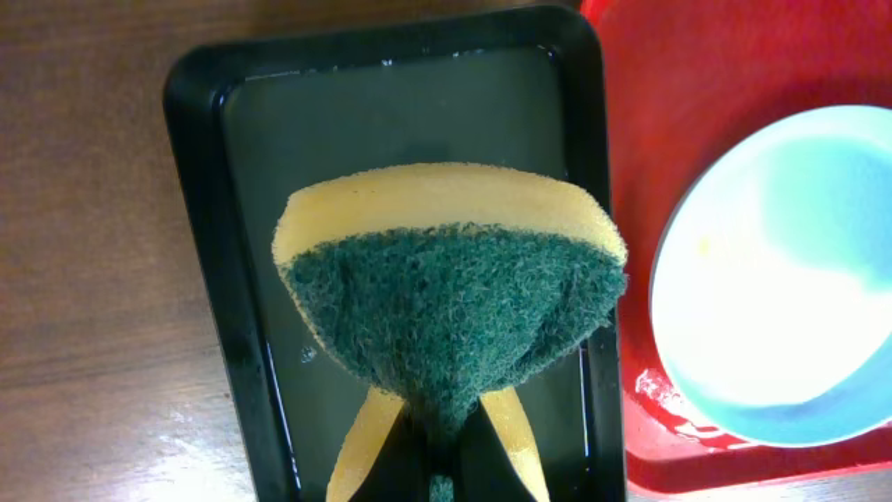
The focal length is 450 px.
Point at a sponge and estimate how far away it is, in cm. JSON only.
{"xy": [450, 262], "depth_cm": 6.7}
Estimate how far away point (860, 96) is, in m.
0.24
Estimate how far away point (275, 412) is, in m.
0.25
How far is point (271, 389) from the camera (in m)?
0.25
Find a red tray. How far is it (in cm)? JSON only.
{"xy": [722, 64], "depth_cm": 23.6}
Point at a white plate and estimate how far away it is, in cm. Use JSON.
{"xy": [772, 280], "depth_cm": 25.8}
